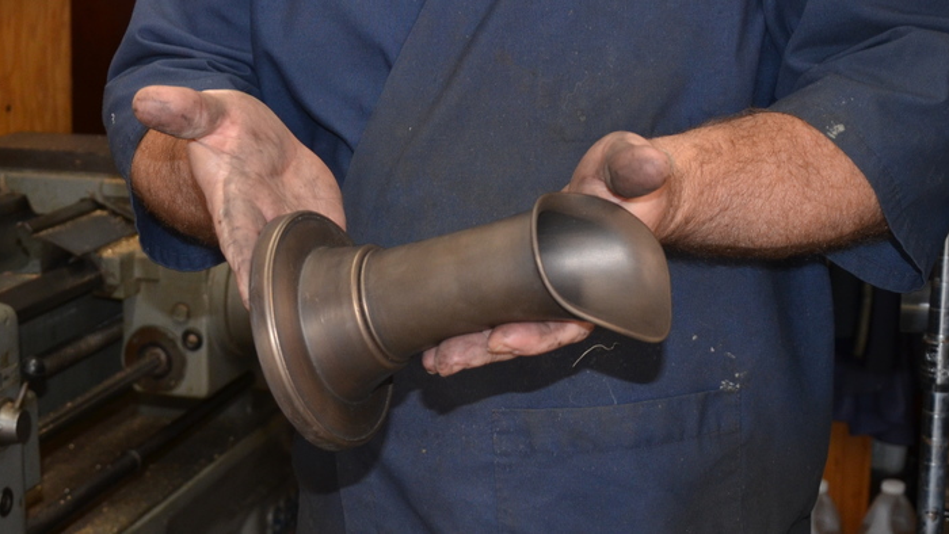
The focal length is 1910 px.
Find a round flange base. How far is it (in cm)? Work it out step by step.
Location: (289, 338)
Edges: (273, 221), (334, 449)
Size in the image = sqrt((334 - 273)^2 + (449 - 221)^2) = 236 px
Physical size ≈ 14.5 cm
Depth = focal length * physical size / size in the image = 1910 * 14.5 / 236 = 117.4 cm
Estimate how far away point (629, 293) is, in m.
1.137
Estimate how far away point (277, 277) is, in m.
1.161
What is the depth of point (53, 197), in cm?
218.5
